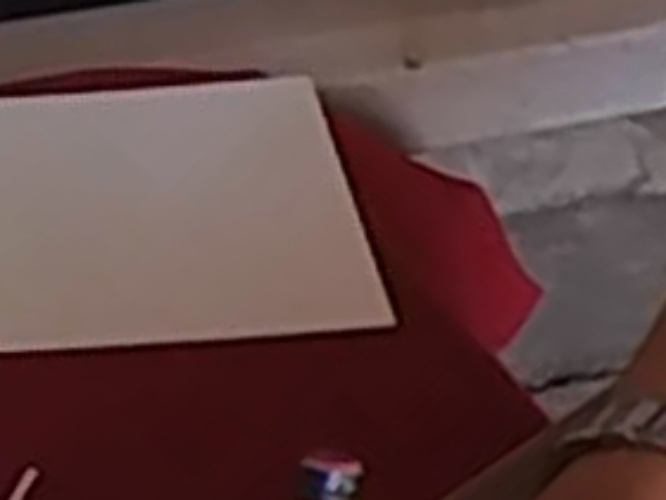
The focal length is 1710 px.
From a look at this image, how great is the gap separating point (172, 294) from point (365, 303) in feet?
0.136

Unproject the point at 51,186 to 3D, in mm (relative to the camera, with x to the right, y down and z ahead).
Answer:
(-66, -15, 402)

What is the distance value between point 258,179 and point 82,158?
0.044 m

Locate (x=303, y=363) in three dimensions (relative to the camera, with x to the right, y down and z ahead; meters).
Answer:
(-0.006, 0.024, 0.361)

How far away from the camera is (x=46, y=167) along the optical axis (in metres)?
0.405

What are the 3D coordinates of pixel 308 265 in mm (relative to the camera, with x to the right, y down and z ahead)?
(-6, 3, 379)

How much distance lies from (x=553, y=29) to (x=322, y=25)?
72 mm

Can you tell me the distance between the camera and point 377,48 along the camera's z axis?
1.679ft

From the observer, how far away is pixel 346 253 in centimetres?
38.1

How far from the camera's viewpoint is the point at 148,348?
35.7 cm

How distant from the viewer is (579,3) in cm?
54.5

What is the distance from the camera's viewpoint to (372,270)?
37.7 cm

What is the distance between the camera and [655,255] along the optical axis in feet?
5.701

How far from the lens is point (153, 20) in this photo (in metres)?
0.509

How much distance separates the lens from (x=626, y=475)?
0.268 metres
